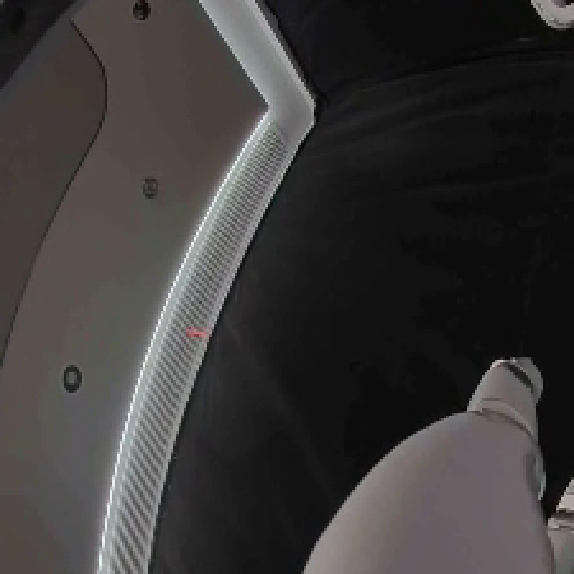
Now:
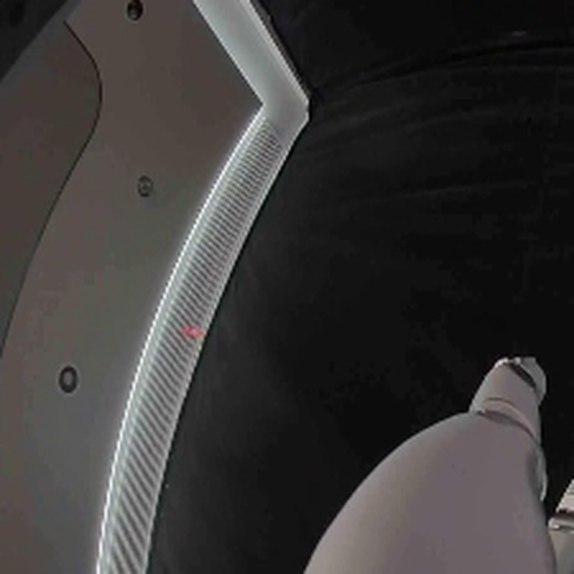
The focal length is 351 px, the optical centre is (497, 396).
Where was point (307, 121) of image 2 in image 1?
[313, 123]
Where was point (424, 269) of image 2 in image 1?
[429, 274]
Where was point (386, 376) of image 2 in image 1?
[389, 382]
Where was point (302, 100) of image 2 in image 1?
[308, 103]
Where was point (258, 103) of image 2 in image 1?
[265, 105]
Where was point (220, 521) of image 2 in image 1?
[222, 523]
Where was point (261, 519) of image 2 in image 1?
[262, 522]
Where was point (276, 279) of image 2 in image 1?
[280, 281]
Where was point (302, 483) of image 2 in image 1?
[304, 488]
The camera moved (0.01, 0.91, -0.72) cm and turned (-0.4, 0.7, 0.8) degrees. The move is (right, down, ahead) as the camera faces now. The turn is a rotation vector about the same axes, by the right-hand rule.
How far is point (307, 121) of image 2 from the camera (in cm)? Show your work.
In image 1: (313, 123)
Lens distortion: too large to triangulate
Depth by eye ≈ 116.6 cm
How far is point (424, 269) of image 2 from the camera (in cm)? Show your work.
In image 1: (429, 274)
Lens distortion: too large to triangulate
Depth by eye ≈ 72.0 cm
